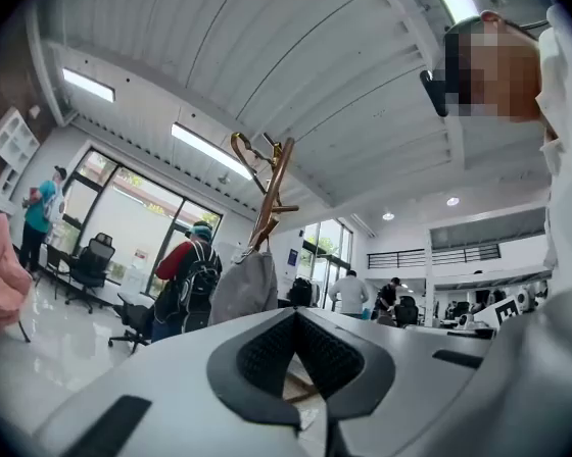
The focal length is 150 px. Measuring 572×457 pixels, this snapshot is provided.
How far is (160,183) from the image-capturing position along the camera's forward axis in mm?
2752

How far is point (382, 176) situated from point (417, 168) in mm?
496

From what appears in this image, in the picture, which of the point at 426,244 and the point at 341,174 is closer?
the point at 426,244

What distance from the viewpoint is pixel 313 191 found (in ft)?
7.713

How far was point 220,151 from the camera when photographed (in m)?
1.693

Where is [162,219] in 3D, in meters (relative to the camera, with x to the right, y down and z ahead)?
(-2.579, -0.193, 2.781)

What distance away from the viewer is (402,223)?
6373 mm

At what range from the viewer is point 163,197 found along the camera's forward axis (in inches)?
111.73

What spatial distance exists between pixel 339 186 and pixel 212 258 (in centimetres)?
209.2

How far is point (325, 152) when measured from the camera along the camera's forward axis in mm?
1861

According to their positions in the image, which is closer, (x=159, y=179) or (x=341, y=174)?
(x=341, y=174)

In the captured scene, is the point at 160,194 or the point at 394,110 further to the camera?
the point at 160,194

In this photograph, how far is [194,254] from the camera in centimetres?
113.6

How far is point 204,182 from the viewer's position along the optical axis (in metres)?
3.102

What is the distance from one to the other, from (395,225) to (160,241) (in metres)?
8.919

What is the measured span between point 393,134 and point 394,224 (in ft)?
22.556

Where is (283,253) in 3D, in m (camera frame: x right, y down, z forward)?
(-0.075, 0.709, 4.315)

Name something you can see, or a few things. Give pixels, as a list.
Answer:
- bag (244, 288)
